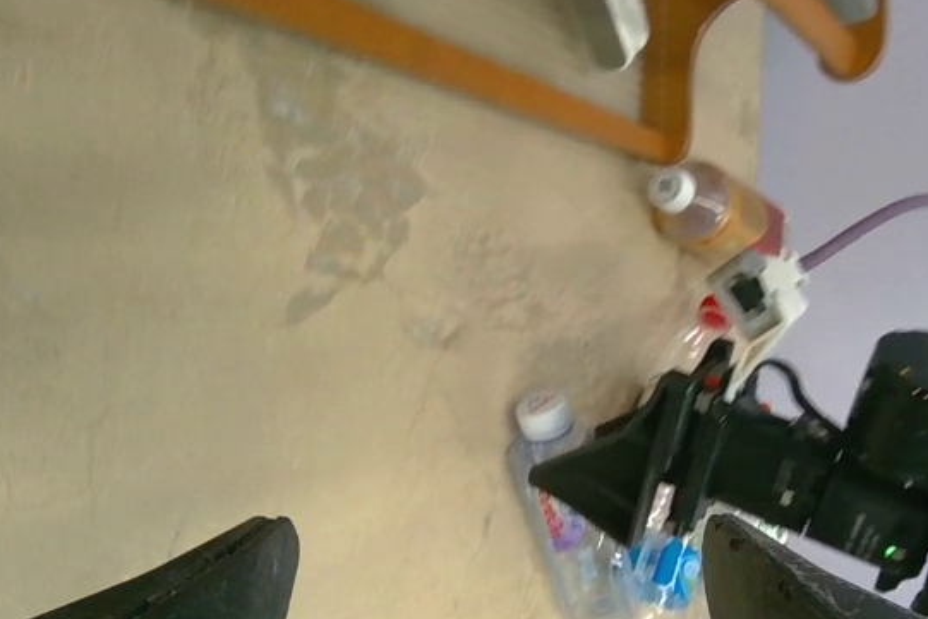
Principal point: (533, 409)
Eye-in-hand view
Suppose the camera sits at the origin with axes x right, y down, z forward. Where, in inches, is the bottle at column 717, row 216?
(5.7, -5.9, 22.7)
